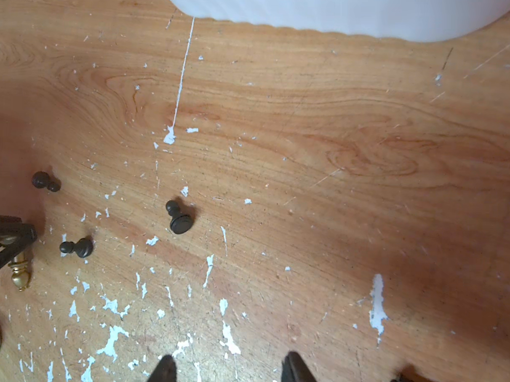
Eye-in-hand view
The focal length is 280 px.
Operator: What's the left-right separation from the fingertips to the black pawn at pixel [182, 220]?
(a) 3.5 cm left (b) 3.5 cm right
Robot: a
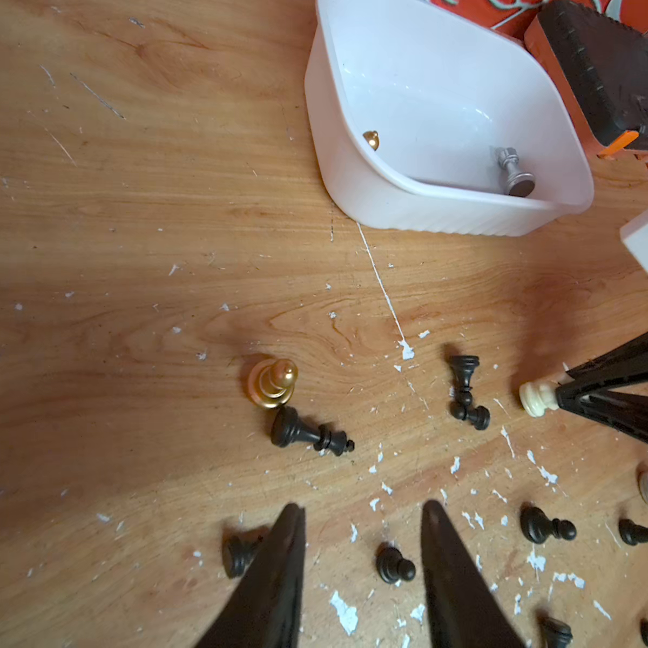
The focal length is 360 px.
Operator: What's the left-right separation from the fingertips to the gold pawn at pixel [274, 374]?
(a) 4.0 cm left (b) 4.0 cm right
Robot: a
